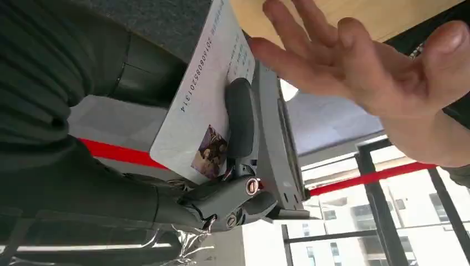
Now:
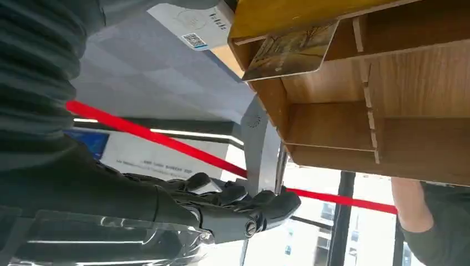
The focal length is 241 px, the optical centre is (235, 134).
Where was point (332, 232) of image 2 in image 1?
[379, 233]
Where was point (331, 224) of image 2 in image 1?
[374, 226]
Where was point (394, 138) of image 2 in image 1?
out of view
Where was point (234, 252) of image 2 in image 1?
out of view
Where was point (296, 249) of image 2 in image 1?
out of view
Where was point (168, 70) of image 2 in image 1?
[153, 124]
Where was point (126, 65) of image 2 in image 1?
[112, 134]
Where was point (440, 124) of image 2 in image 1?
out of view
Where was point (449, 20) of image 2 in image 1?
out of view
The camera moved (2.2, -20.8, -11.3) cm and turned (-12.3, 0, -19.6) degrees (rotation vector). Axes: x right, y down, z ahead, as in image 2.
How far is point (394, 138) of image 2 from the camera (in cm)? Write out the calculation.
Match in image 1: out of view, so can't triangulate
Depth by eye ≈ 23.7 cm
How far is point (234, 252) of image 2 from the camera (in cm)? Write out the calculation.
Match in image 1: out of view, so can't triangulate
Depth by eye ≈ 349.4 cm
